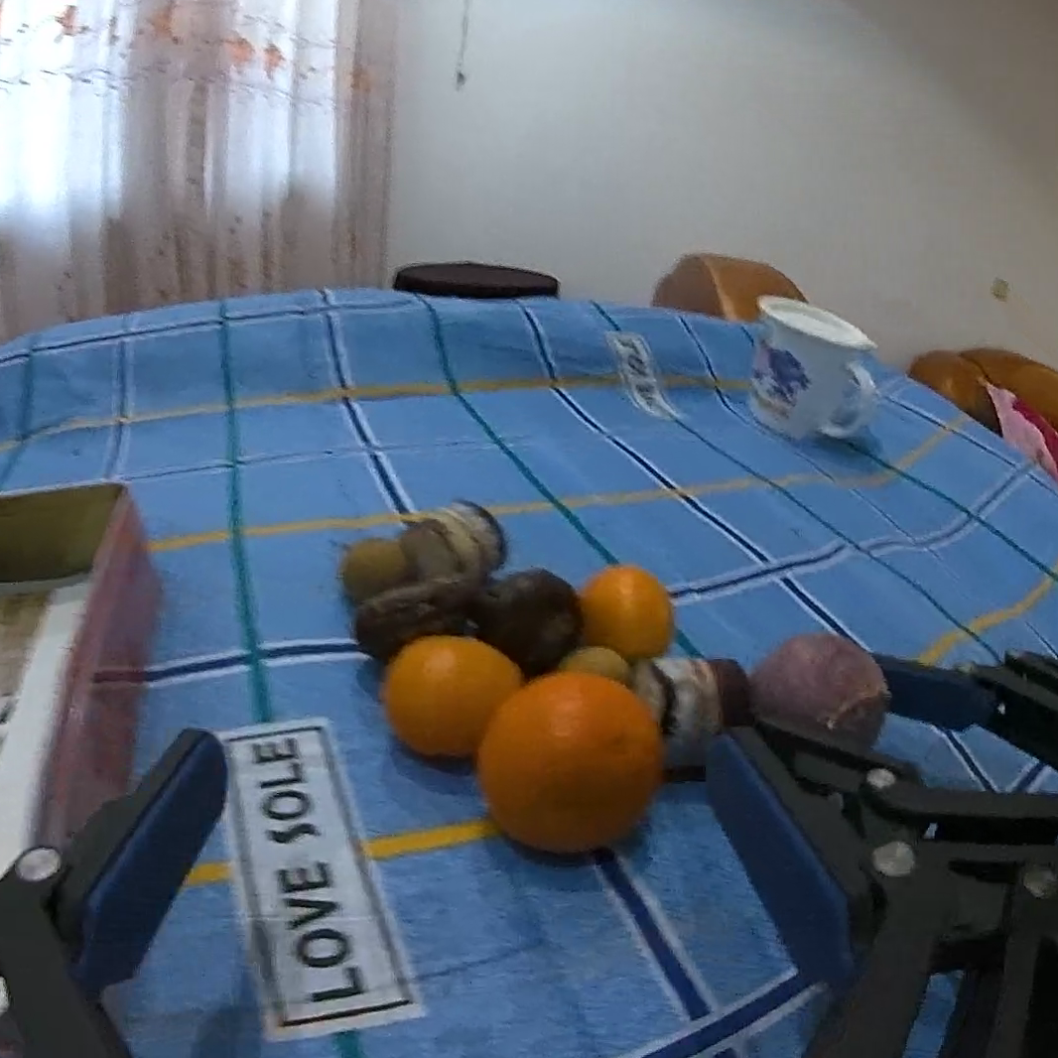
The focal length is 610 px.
What's the actual width across the largest (cm)?
Answer:
4.5
Q: distance between the purple round fruit at (819, 687) and the largest at (569, 759) (cm)?
Answer:
7.5
